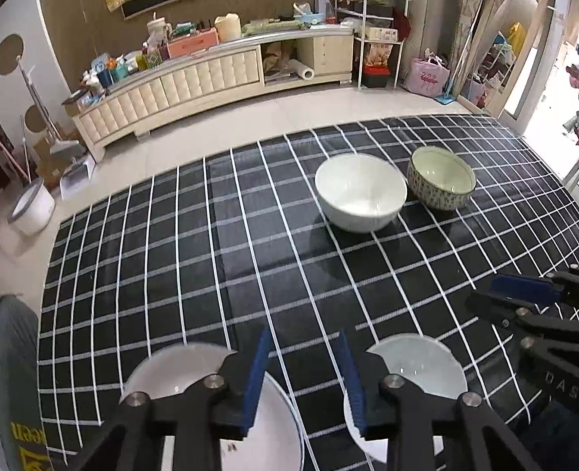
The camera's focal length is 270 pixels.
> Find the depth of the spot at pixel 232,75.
131.6 centimeters.
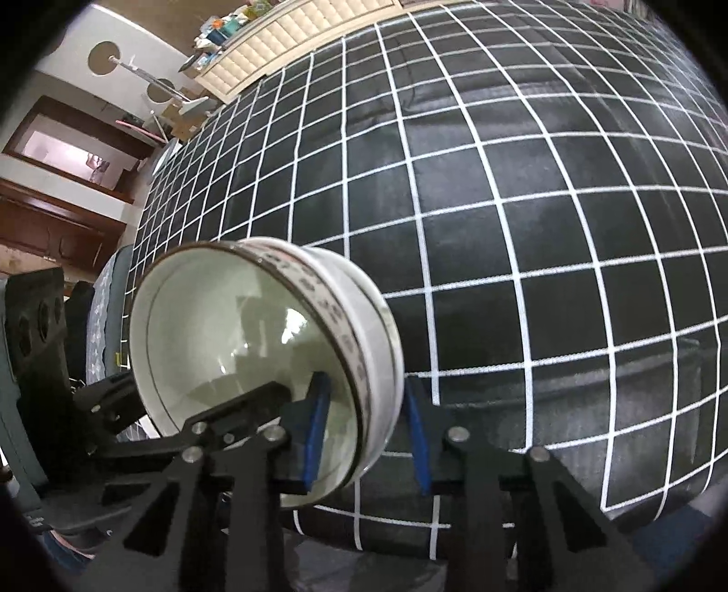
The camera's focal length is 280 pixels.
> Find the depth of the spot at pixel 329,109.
22.6 centimeters.
